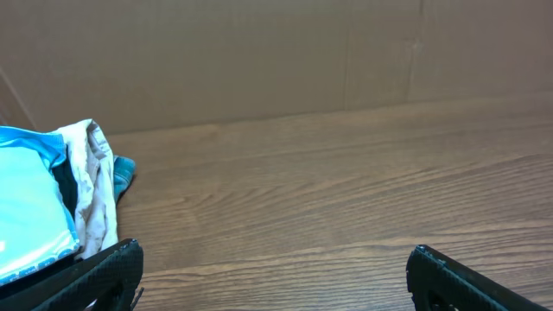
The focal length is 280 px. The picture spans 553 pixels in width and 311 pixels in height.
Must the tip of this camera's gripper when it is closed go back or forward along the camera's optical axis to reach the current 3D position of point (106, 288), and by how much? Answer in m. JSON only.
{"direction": "back", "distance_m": 0.019}

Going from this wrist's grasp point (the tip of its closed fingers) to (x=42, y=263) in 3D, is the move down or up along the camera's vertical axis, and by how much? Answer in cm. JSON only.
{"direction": "down", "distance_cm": 4.6}

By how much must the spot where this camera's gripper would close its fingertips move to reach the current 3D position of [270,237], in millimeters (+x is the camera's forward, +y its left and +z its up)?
(228, 6, -59)

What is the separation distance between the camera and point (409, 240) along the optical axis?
1.001ft

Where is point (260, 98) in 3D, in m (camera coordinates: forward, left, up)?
(0.599, 0.036, 0.124)

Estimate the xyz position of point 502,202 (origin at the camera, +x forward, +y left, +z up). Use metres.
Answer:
(0.346, -0.280, -0.058)

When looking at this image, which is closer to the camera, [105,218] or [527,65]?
[105,218]

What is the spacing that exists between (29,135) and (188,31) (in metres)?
0.313

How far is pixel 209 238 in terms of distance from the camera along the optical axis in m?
0.327

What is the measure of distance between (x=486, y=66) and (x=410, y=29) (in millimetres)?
213

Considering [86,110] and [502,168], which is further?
[86,110]

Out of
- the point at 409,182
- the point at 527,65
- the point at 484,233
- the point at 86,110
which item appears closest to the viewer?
the point at 484,233

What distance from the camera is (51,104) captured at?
574 mm

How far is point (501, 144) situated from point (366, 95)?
0.865 feet

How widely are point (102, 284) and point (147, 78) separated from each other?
1.840 ft

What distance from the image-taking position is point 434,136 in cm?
50.3

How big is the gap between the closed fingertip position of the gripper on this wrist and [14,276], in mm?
220

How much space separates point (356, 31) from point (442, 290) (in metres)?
0.561

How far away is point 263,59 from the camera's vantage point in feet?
1.829

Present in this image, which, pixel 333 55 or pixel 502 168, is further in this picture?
pixel 333 55

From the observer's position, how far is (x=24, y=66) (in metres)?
0.531

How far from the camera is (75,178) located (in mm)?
325

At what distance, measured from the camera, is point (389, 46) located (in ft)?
1.873

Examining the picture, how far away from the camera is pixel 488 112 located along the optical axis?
0.569 m

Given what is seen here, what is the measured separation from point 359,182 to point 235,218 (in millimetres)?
181

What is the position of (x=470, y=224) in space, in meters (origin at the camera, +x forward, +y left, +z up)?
(0.319, -0.222, -0.078)

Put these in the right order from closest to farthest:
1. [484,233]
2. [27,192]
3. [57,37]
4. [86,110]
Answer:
[27,192], [484,233], [57,37], [86,110]
